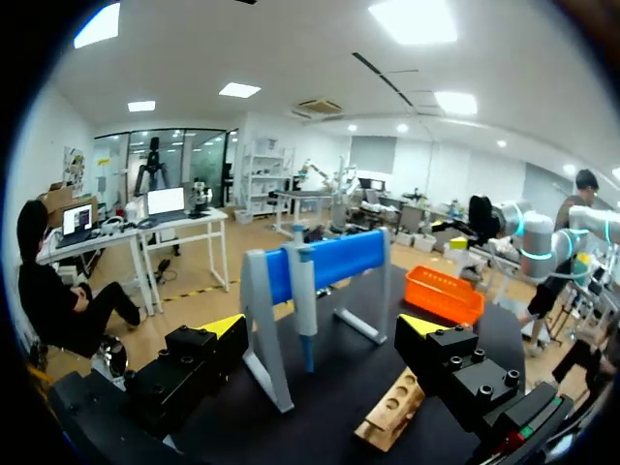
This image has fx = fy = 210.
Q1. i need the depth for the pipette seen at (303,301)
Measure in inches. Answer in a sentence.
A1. From the viewpoint of this photo, the pipette seen at (303,301) is 9.7 in away.

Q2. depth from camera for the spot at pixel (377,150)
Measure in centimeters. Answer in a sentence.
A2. Relative to the camera, the spot at pixel (377,150) sits at a depth of 547.5 cm.

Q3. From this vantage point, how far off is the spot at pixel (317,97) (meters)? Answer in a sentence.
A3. In this image, the depth of the spot at pixel (317,97) is roughly 3.134 m.

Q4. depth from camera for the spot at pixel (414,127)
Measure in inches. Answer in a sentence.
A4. From the lens, the spot at pixel (414,127) is about 148.4 in away.

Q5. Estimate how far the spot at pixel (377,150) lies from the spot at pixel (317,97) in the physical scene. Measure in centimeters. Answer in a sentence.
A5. Taking depth into account, the spot at pixel (317,97) and the spot at pixel (377,150) are 291.5 cm apart.

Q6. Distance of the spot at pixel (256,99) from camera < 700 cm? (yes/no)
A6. Yes

